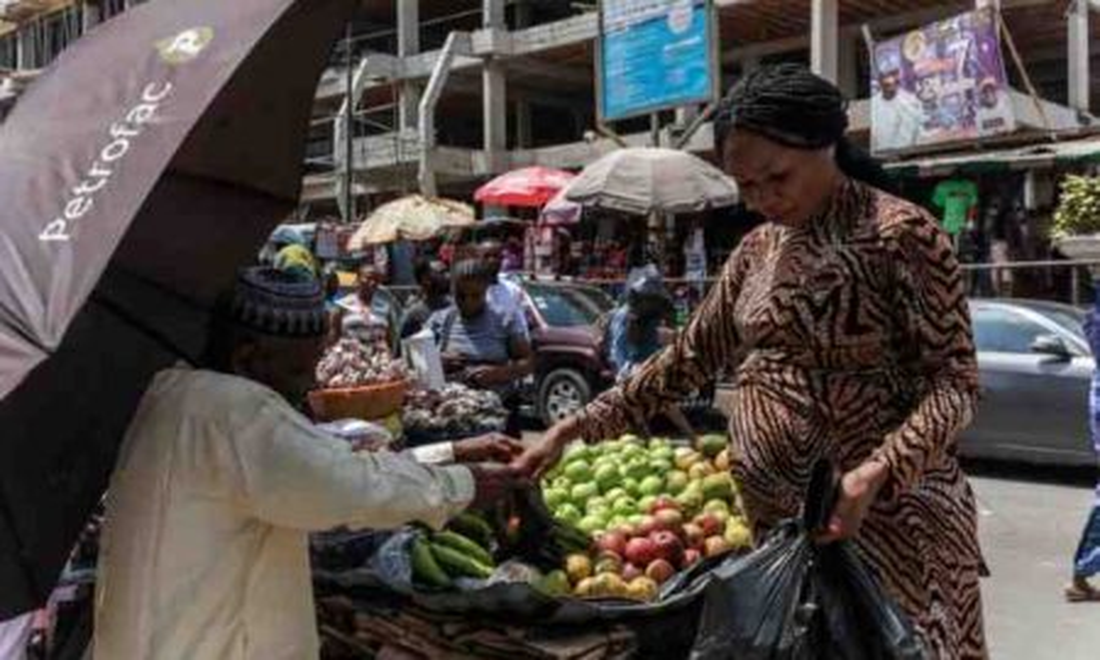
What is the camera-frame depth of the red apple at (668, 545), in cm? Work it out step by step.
Opposite edges: (668, 530), (668, 561)
True size parallel to the image plane ~ 9.6 cm
Apparent size = 561 - 530 = 31 px
Focal length ~ 1320 px
Distance from the camera = focal length * true size / apparent size = 1320 * 9.6 / 31 = 408.8 cm
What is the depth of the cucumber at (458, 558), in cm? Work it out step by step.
Opposite edges: (429, 546), (491, 574)
True size parallel to the image plane ~ 16.7 cm
Apparent size = sqrt((491 - 429)**2 + (574 - 546)**2) = 68 px
Distance from the camera = focal length * true size / apparent size = 1320 * 16.7 / 68 = 324.2 cm
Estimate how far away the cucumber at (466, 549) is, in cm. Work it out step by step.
Opposite edges: (432, 535), (494, 563)
True size parallel to the image plane ~ 17.4 cm
Apparent size = sqrt((494 - 432)**2 + (563 - 535)**2) = 68 px
Distance from the camera = focal length * true size / apparent size = 1320 * 17.4 / 68 = 337.8 cm
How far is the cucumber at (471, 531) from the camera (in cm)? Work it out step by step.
Opposite edges: (448, 521), (496, 547)
True size parallel to the image plane ~ 14.8 cm
Apparent size = sqrt((496 - 448)**2 + (547 - 521)**2) = 55 px
Distance from the camera = focal length * true size / apparent size = 1320 * 14.8 / 55 = 355.2 cm
